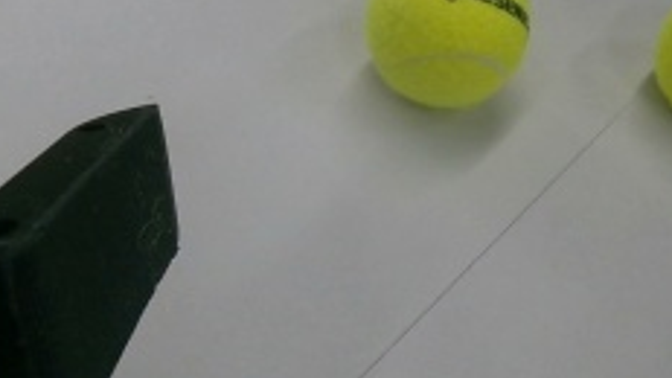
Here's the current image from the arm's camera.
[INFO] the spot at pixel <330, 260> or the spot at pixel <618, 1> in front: the spot at pixel <330, 260>
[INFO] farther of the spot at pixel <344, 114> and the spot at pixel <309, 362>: the spot at pixel <344, 114>
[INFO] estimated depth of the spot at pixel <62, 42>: 28 cm
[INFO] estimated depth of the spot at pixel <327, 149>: 25 cm
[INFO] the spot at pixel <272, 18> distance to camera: 30 cm
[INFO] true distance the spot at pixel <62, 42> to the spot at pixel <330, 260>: 15 cm
